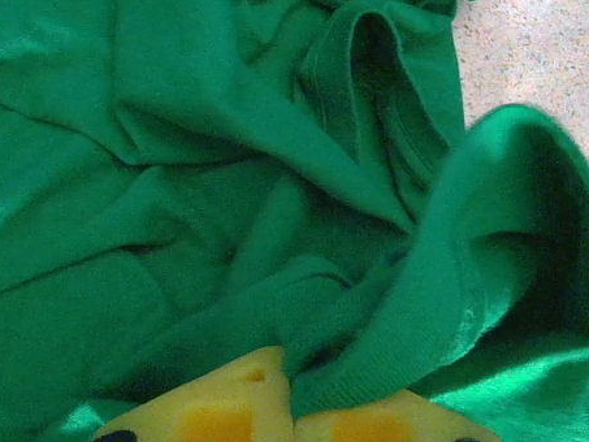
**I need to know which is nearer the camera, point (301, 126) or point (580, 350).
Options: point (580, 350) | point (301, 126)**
point (580, 350)

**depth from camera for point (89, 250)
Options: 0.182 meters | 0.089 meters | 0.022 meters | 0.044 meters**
0.182 meters

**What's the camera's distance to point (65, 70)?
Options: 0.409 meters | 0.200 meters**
0.200 meters

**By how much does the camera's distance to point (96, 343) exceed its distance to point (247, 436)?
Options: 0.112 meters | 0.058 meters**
0.112 meters

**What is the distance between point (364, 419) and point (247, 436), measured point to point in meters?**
0.016 meters.

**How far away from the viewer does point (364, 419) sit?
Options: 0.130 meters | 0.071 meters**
0.071 meters

